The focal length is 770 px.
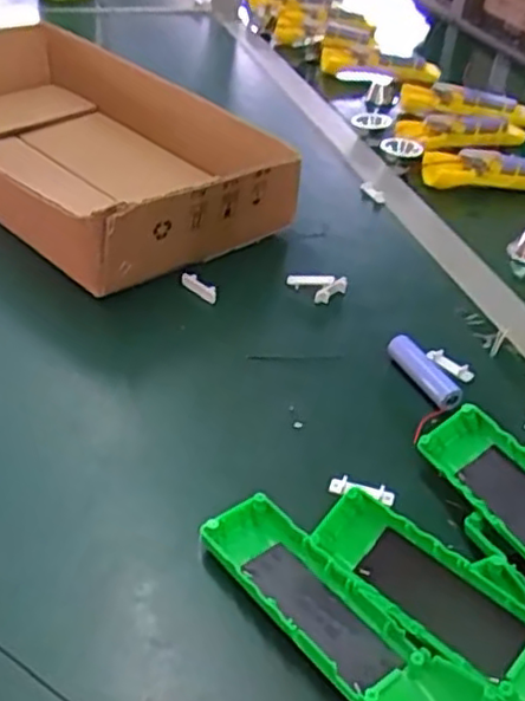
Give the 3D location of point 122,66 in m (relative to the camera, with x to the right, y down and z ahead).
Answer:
(-0.147, -0.297, 0.815)

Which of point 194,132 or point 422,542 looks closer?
point 422,542

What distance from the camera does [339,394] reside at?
0.522m

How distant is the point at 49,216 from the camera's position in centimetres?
57.2

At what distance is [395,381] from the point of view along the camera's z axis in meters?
0.535

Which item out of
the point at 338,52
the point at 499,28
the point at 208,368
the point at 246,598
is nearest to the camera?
the point at 246,598

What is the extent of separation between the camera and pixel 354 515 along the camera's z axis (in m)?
0.414

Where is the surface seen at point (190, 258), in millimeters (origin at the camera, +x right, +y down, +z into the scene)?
(-57, -74, 621)

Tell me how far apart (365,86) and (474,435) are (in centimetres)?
73.8

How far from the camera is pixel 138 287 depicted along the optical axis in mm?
601

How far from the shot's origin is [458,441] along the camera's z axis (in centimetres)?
46.4

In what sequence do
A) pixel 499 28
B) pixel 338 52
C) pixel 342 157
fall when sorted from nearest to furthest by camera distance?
pixel 342 157 → pixel 338 52 → pixel 499 28

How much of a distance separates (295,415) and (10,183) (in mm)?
289

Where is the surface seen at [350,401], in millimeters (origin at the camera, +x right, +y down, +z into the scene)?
(59, 34, 515)

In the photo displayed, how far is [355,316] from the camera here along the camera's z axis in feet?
2.005

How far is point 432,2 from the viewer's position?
165.2 cm

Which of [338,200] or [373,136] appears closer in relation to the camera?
[338,200]

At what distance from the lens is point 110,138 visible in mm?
811

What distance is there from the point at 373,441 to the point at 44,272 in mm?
312

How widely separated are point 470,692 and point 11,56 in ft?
2.809

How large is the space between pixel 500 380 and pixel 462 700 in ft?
0.893

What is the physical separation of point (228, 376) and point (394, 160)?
0.411 metres

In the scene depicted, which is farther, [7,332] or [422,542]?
[7,332]
